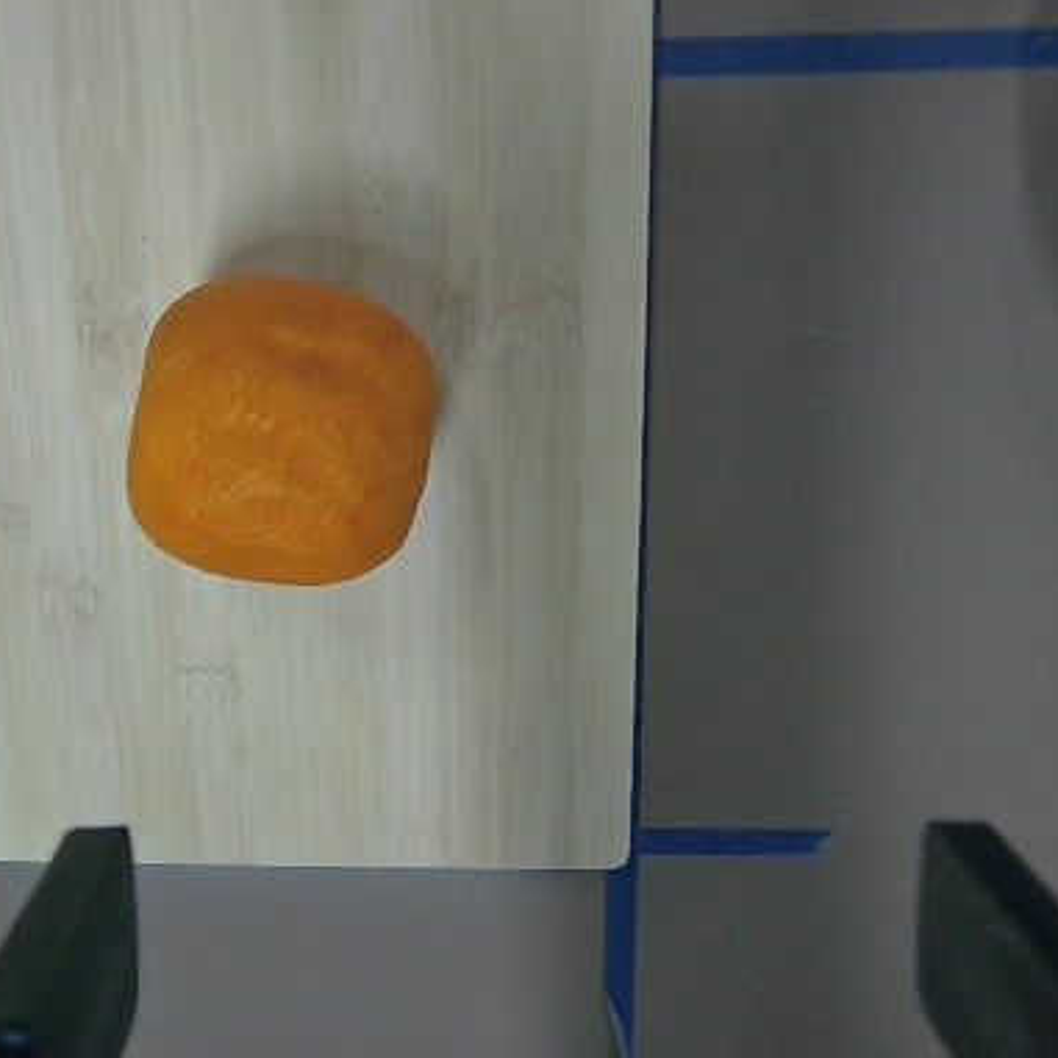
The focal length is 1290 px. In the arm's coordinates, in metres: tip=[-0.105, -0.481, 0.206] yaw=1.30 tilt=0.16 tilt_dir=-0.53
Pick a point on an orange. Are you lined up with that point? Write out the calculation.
Orange: pixel (287, 398)
Going straight down, the gripper lands at: (494, 419)
Gap right in the picture ≈ -0.045 m
Gap up in the picture ≈ 0.025 m
Picture right, in the arm's axes = (cos(yaw), sin(yaw)) = (cos(1.30), sin(1.30)) = (0.267, 0.964)
Picture up, in the arm's axes = (-sin(yaw), cos(yaw)) = (-0.964, 0.267)
Move = gap right × picture right + gap up × picture up = -0.045 × (0.267, 0.964) + 0.025 × (-0.964, 0.267) = (-0.036, -0.037) m
Target = tip + move = (-0.105, -0.481) + (-0.036, -0.037) = (-0.141, -0.518) m
Length of the move = √((-0.036)² + (-0.037)²) = 0.052 m
Lined up (within 0.02 m)? 0.052 ≥ 0.02, so no
